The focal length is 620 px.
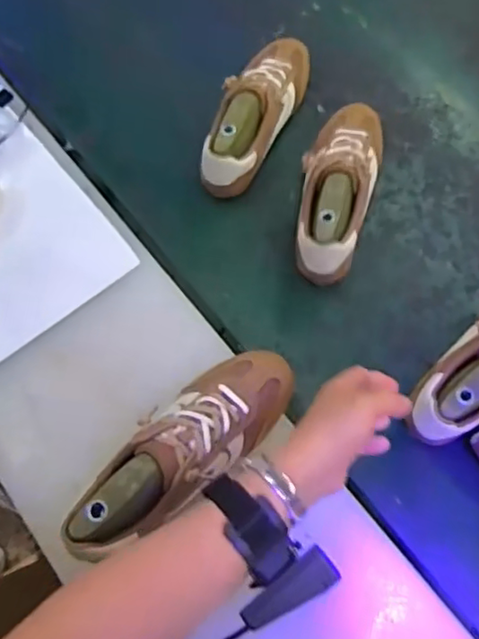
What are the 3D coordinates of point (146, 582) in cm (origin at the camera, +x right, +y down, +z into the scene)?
(-5.8, 16.4, 39.4)

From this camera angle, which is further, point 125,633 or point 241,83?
point 241,83

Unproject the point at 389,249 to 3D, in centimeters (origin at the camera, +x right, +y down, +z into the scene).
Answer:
(17.4, -8.2, 70.3)

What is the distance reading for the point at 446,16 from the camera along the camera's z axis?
0.848 metres

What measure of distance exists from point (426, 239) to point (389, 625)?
1.337ft

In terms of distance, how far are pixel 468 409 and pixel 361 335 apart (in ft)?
0.444

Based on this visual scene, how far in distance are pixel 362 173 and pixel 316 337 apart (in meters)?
0.182

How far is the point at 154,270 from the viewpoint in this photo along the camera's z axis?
2.149 feet

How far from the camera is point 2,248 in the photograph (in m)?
0.670

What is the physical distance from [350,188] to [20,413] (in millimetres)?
395

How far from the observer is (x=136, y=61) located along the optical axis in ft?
2.661

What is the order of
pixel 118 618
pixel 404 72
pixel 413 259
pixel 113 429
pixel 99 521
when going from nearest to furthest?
pixel 118 618, pixel 99 521, pixel 113 429, pixel 413 259, pixel 404 72

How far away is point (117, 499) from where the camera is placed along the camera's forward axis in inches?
19.11

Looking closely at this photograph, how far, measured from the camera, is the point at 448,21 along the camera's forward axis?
84.2 cm

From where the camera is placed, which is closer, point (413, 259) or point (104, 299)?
point (104, 299)

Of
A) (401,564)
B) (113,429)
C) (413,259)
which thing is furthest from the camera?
(413,259)

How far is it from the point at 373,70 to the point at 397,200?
0.687ft

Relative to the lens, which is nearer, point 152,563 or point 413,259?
point 152,563

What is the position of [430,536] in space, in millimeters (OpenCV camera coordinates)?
(183, 207, 590)

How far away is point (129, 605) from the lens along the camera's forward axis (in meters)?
0.388

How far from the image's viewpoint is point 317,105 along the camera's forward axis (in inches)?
30.99

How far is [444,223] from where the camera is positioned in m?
0.717

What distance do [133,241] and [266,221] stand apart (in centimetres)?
16.8
